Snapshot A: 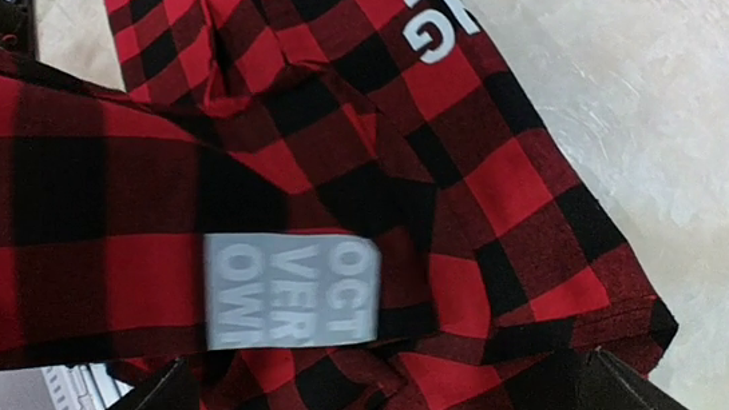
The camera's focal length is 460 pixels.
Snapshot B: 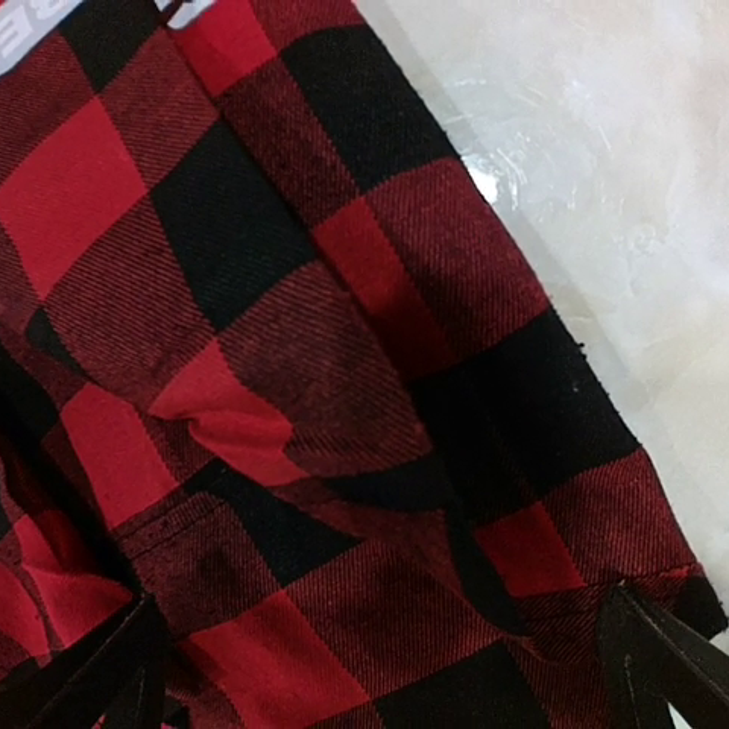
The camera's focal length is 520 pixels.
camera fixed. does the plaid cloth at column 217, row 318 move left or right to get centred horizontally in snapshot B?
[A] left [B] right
[B] right
